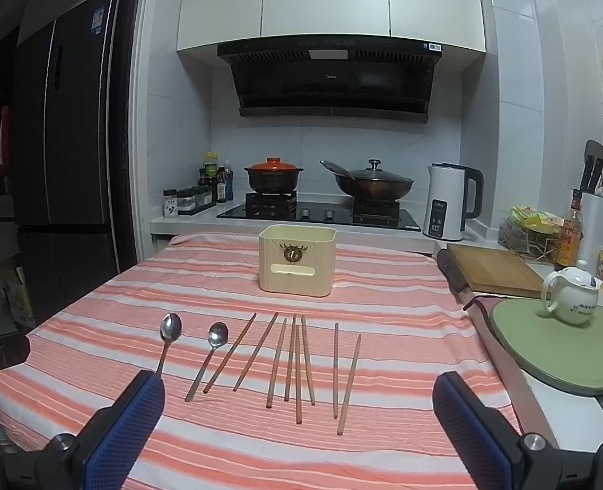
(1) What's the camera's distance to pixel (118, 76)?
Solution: roughly 952 mm
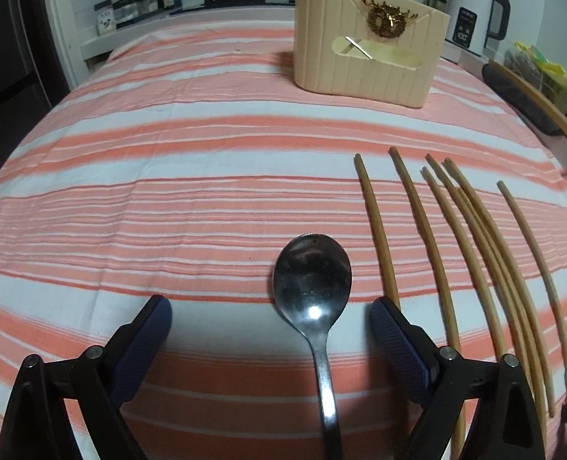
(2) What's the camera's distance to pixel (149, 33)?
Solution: roughly 405 mm
